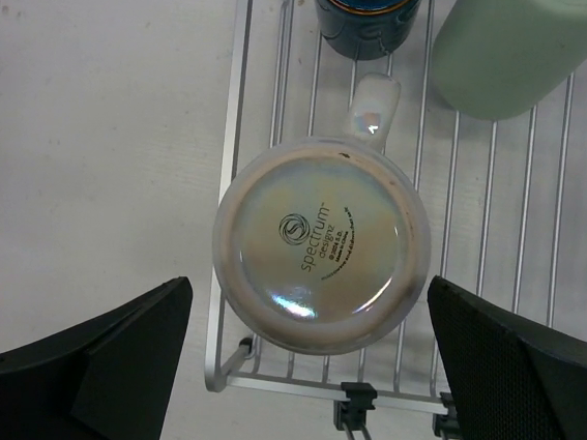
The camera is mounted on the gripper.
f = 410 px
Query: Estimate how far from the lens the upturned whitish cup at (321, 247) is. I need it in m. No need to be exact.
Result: 0.16
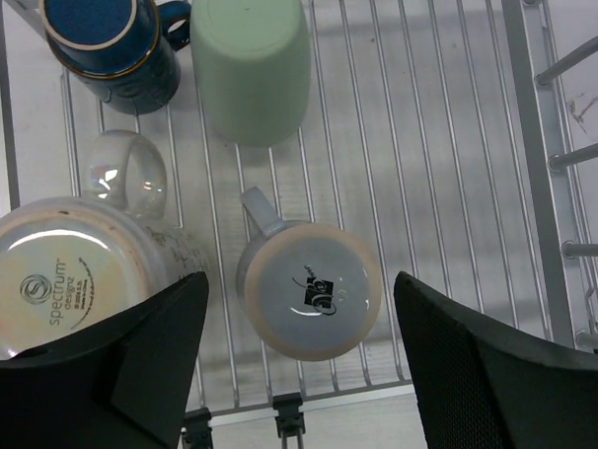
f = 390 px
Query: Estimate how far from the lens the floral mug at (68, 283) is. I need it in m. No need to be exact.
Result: 0.16
